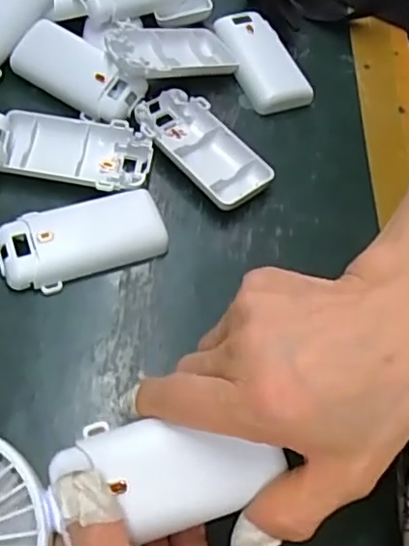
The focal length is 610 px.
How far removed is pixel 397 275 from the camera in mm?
248

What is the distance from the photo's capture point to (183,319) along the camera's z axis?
0.333 meters

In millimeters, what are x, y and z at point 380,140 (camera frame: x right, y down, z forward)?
(118, -90, 411)

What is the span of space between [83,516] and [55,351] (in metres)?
0.105

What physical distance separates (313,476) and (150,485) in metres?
0.062

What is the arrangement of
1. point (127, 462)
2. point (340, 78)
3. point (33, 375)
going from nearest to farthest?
point (127, 462)
point (33, 375)
point (340, 78)

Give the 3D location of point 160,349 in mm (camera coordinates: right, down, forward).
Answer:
(-24, 40, 325)

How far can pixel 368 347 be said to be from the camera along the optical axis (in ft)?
0.759

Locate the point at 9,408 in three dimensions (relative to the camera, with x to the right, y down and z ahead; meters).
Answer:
(-0.096, 0.066, 0.298)

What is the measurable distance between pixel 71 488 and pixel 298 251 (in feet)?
0.632

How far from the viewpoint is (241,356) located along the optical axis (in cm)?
23.1

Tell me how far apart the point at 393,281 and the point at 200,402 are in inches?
3.52

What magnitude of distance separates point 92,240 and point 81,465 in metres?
0.132

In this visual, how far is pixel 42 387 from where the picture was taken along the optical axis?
304 mm

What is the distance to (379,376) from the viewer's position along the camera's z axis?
0.752 ft

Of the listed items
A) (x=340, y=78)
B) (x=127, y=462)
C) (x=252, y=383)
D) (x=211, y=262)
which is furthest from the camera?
(x=340, y=78)

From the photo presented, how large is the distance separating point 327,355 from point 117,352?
0.128 m

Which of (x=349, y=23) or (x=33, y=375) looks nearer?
(x=33, y=375)

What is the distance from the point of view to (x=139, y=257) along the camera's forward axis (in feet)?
1.128

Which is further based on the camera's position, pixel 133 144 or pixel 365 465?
pixel 133 144

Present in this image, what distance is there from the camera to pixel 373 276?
0.828 feet

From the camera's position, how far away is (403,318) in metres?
0.236

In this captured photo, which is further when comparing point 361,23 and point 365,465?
point 361,23
